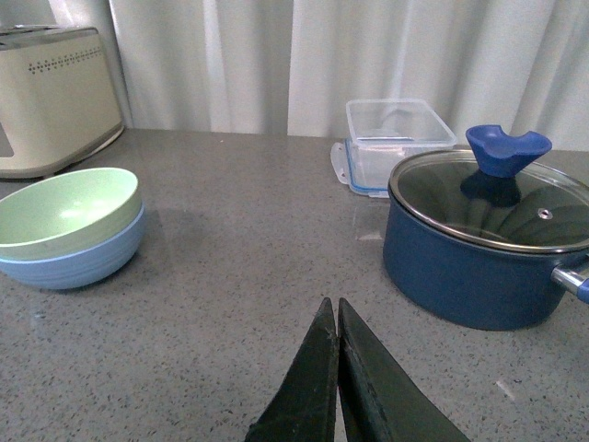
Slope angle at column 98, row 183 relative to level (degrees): 81°
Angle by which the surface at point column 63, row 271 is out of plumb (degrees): 16°
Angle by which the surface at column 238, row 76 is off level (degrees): 87°
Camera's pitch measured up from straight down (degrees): 58°
